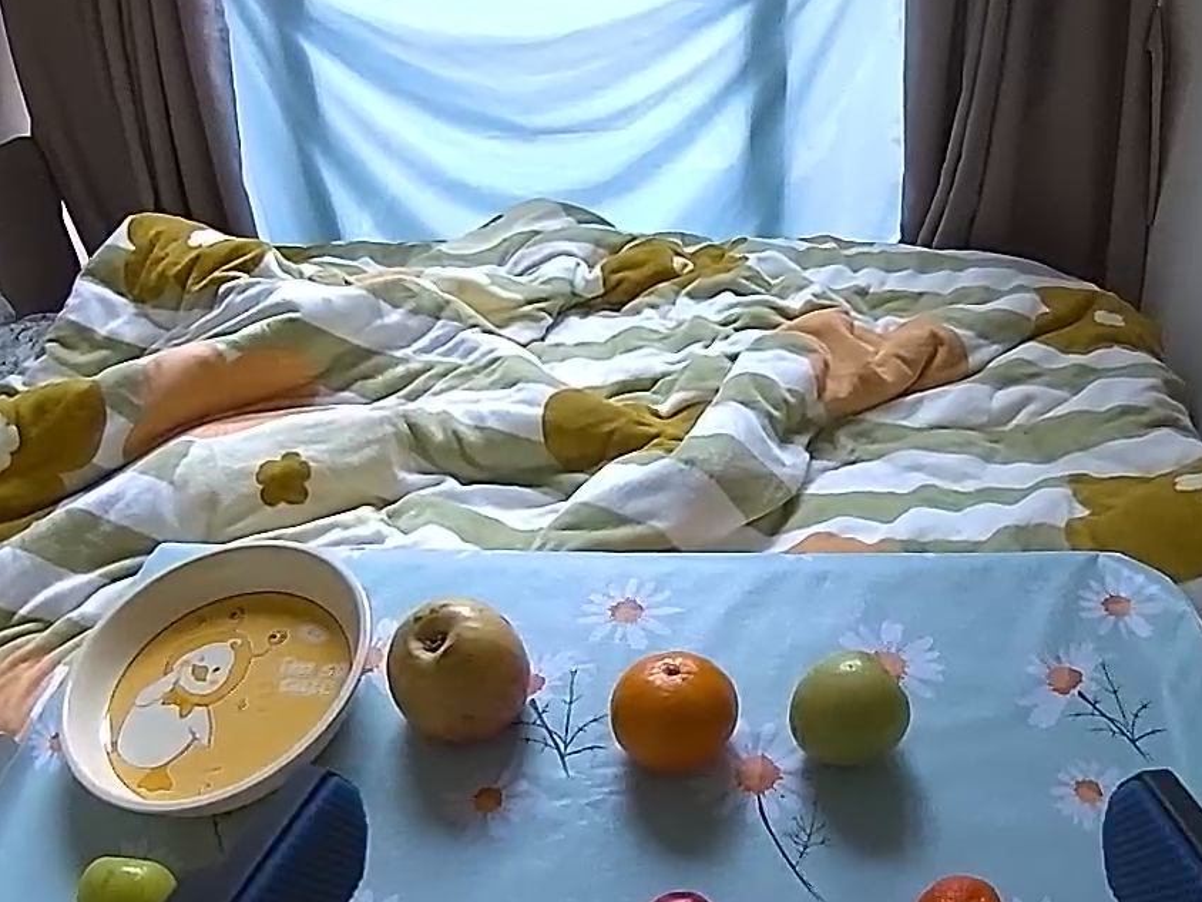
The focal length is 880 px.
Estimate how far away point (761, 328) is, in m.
1.13
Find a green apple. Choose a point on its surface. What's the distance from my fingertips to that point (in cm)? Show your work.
Where the fingertips would meet: pixel (736, 773), depth ≈ 12.9 cm
Green apple: pixel (850, 706), depth ≈ 38.4 cm
Forward = object depth - fingertip depth = 38.4 - 12.9 = 25.5 cm
Right of the fingertips ≈ 5.3 cm
Down from the fingertips ≈ 4.1 cm
Total distance = sqrt(forward^2 + right^2 + down^2) = sqrt(25.5^2 + 5.3^2 + 4.1^2) = 26.4 cm
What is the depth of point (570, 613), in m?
0.49
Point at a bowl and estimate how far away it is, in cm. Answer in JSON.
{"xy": [210, 687], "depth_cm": 43.3}
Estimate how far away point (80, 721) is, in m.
0.38
